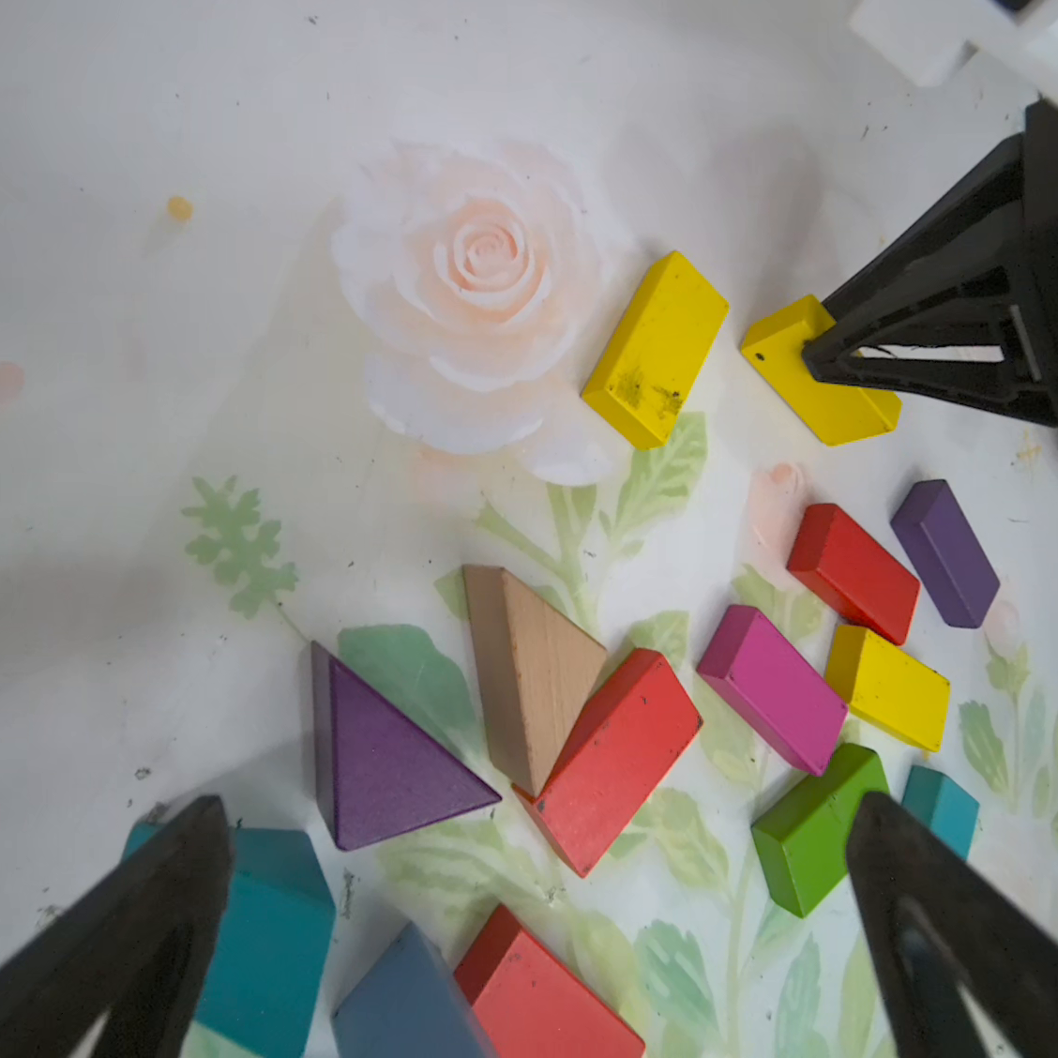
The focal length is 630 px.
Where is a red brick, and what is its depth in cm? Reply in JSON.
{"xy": [839, 563], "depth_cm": 25.2}
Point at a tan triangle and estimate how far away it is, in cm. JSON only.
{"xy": [539, 661], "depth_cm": 17.0}
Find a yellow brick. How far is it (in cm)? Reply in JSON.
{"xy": [664, 337], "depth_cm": 21.9}
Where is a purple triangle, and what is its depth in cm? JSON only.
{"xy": [395, 782], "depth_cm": 14.9}
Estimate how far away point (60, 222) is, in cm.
15.3
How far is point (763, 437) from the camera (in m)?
0.258
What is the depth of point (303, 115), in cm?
18.3
